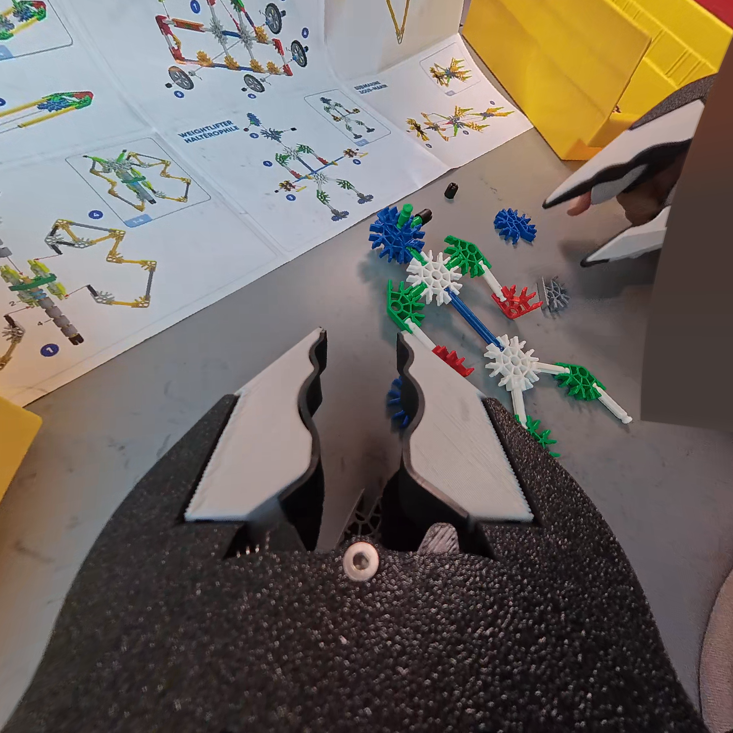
1. The spot at pixel (127,39) is less than 10 centimeters from camera, true?
nope
2. distance from camera to the spot at pixel (247,29)? Report lengths in cm. A rough figure will do. Just the number.
25
3. Can you tell how much farther the camera is from the spot at pixel (264,7) than from the spot at pixel (231,292)? Report lengths in cm. A rough figure will do. Just the number.
7
